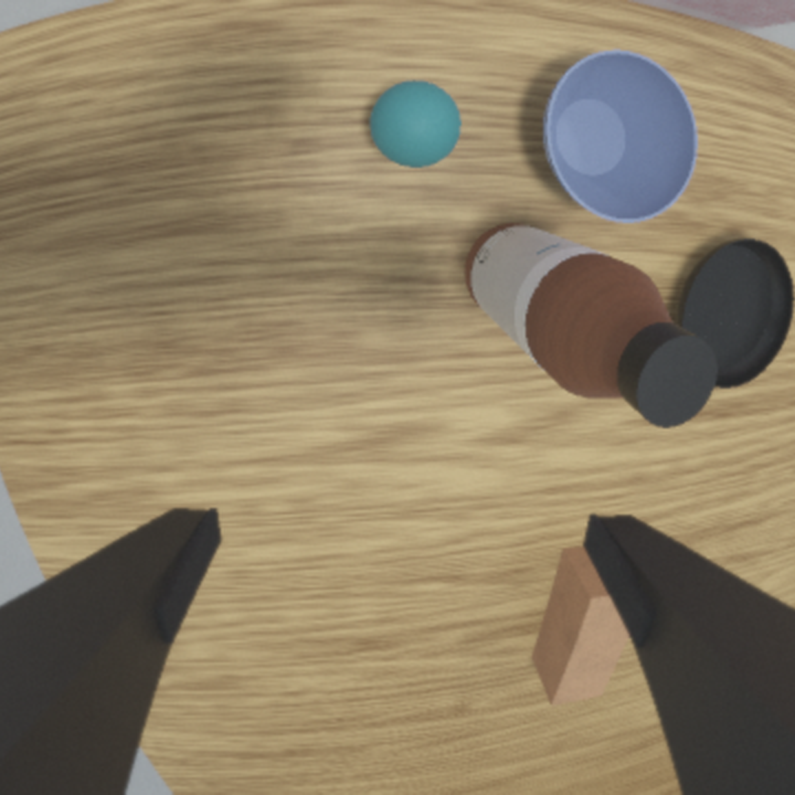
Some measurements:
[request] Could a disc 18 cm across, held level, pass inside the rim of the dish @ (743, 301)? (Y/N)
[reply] N
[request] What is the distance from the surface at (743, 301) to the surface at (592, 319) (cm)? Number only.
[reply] 22
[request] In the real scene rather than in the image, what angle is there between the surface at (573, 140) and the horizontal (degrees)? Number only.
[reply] 0
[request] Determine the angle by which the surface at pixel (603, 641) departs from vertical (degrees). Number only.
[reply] 90
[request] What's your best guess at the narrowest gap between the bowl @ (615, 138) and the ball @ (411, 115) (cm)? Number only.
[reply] 4
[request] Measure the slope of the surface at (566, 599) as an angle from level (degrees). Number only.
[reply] 90
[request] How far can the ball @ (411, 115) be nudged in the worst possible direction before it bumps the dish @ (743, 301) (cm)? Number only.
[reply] 16
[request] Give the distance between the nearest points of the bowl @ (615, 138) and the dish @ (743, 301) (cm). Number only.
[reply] 6
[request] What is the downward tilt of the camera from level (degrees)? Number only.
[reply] 65
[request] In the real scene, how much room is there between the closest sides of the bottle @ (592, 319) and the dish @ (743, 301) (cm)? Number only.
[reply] 8
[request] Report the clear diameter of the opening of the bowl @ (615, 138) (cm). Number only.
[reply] 8
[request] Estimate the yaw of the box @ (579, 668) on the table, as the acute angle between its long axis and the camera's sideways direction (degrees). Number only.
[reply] 88
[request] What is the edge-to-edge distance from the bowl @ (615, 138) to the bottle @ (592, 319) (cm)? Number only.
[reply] 2
